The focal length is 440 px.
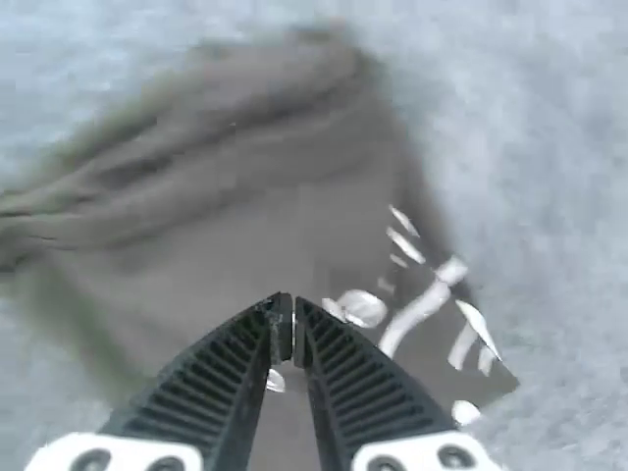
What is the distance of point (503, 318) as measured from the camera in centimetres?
18.7

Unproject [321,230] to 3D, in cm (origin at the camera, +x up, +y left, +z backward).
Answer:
(0.2, 0.1, -16.9)

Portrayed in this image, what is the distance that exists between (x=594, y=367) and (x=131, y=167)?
0.692 ft

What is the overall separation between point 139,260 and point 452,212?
0.121 metres

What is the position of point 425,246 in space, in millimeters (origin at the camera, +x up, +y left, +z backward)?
(-4, -40, -173)

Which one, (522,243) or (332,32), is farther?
(522,243)

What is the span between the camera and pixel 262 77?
0.147m

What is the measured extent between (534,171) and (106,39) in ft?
0.504

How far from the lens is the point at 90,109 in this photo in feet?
0.490

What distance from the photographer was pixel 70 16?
13.9 cm

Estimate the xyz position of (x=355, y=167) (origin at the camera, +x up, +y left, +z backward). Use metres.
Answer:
(0.025, -0.012, -0.160)

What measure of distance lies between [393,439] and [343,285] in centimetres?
9.9

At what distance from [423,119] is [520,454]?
6.75 inches

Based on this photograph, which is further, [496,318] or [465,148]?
[496,318]

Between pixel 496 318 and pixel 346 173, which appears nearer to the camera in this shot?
pixel 346 173

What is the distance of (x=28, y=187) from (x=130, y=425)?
0.381 ft

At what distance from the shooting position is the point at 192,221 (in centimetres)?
16.5

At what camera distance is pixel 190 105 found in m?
0.150

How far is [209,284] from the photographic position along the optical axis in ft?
0.575

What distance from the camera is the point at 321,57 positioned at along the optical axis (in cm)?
14.6

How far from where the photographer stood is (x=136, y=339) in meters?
0.183
